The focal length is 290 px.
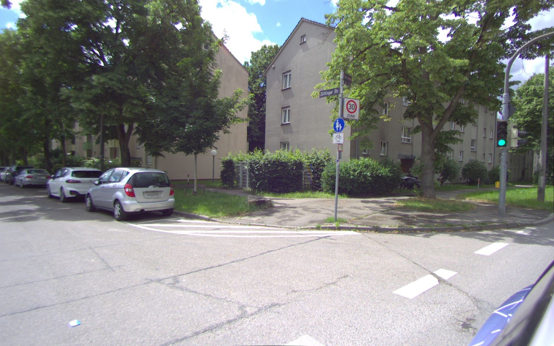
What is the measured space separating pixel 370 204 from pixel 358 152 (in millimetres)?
7539

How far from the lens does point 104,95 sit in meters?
14.6

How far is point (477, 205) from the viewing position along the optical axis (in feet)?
36.6

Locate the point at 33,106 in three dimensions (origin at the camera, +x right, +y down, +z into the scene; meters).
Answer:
(-19.48, -4.95, 23.27)

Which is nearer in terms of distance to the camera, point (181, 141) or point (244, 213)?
point (244, 213)

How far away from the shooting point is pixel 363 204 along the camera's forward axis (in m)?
11.5

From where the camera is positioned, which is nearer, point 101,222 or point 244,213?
point 101,222

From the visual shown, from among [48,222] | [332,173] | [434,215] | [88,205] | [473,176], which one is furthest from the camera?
[473,176]

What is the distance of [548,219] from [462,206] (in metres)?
2.35

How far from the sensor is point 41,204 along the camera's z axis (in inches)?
455

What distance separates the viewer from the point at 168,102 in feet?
42.6

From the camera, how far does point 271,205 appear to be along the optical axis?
11.3m

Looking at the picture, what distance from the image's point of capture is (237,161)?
62.8 ft

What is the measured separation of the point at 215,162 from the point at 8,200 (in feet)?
59.5

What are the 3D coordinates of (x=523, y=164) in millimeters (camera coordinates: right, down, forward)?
(46111, -967, 52774)

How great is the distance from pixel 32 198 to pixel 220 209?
1064 centimetres

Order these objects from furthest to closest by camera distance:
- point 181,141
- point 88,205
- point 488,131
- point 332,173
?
point 488,131 → point 332,173 → point 181,141 → point 88,205

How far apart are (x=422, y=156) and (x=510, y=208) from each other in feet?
12.3

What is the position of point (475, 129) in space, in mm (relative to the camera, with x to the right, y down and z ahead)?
(21344, -4107, 30198)

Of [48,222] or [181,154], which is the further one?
[181,154]

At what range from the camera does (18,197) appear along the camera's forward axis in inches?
567

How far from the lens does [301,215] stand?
30.3ft

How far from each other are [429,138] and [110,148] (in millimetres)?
33986
